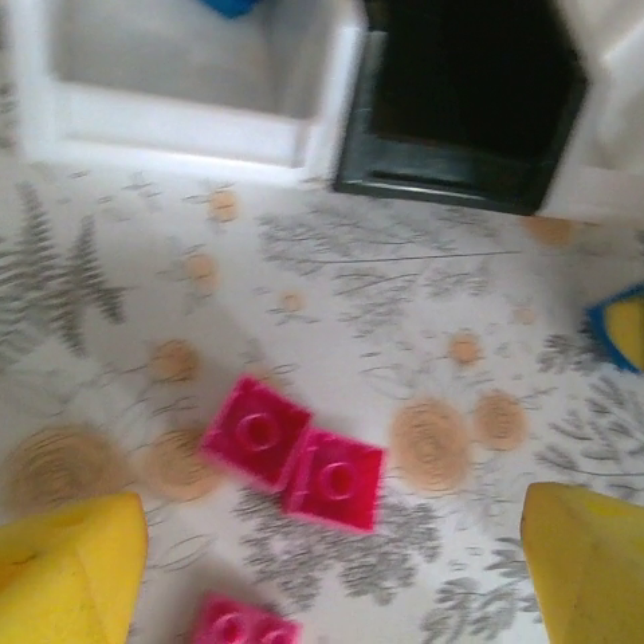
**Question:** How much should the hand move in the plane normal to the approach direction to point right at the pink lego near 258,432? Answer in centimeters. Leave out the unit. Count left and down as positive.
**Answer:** (2.6, 4.5)

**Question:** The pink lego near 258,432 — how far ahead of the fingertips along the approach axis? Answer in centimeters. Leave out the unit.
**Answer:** 8.2

